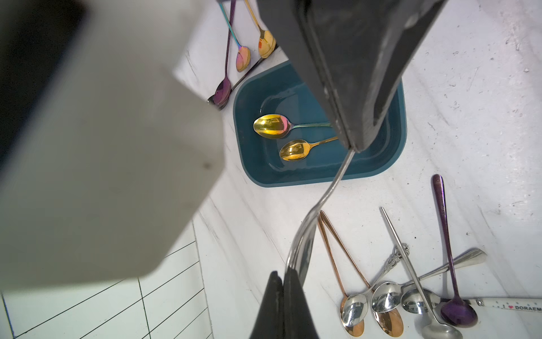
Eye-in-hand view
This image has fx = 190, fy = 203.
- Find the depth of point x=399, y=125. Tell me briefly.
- 229 millimetres or so.
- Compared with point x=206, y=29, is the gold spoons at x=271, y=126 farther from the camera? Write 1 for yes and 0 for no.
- 0
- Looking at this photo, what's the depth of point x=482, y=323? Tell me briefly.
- The depth is 255 millimetres.
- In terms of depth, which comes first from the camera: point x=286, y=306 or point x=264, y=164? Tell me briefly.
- Pretty sure it's point x=286, y=306.
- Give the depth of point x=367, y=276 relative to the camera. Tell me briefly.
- Point x=367, y=276 sits about 318 millimetres away.
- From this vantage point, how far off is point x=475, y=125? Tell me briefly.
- Somewhere near 233 millimetres.
